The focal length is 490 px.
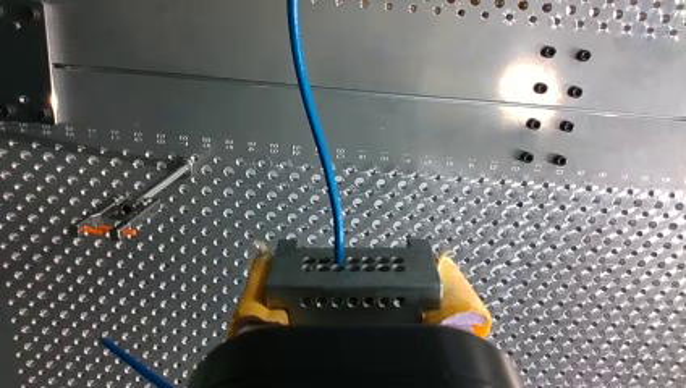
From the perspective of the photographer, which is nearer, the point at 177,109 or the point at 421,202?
the point at 177,109

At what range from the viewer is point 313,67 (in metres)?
0.41

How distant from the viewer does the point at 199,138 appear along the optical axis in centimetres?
43.4

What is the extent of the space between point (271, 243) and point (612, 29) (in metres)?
0.35

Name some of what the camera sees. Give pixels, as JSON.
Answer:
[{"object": "grey connector", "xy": [353, 270]}]

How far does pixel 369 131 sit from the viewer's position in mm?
433

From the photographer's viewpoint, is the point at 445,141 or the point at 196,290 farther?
the point at 196,290

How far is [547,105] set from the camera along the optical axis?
1.405 ft

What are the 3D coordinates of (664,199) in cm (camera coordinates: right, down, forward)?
(29.7, -0.7, 45.5)

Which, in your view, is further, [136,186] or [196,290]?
[196,290]

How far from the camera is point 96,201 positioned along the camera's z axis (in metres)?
0.45

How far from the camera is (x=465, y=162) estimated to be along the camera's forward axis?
0.44 m

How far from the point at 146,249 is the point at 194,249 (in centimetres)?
4.6

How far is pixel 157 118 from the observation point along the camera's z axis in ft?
1.41

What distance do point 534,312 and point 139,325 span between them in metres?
0.40

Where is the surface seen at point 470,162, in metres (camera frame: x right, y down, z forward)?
(0.113, -0.041, 0.443)

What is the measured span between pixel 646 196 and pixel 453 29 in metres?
0.24

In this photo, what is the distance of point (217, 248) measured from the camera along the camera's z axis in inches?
18.35
